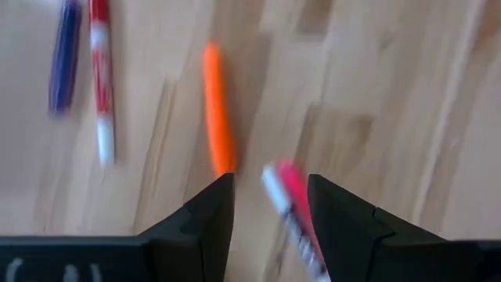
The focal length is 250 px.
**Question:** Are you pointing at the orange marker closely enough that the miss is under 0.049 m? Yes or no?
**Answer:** Yes

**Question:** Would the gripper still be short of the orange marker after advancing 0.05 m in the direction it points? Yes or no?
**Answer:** Yes

